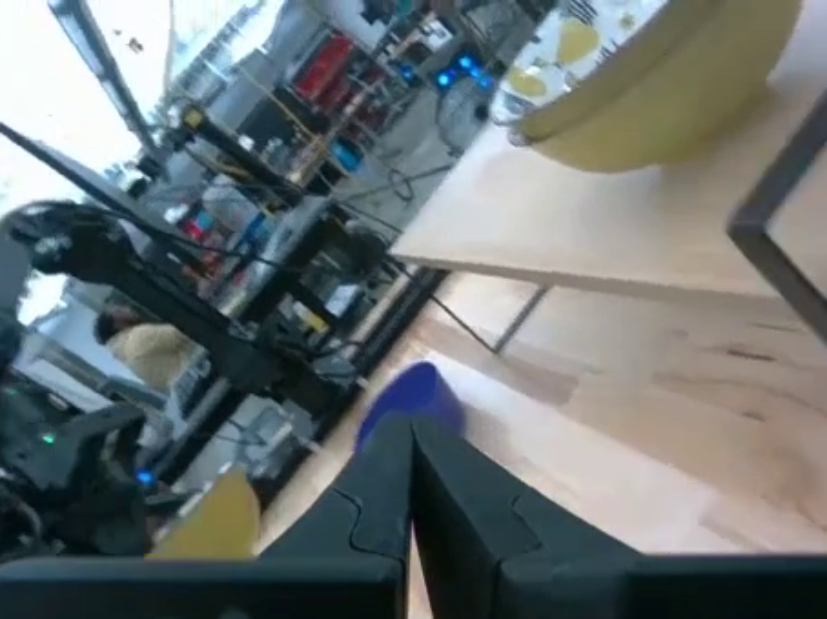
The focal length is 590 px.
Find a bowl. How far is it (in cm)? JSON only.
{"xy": [636, 75], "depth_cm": 19.3}
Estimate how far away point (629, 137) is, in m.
0.213
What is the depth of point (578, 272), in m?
0.252
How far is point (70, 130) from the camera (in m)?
3.604
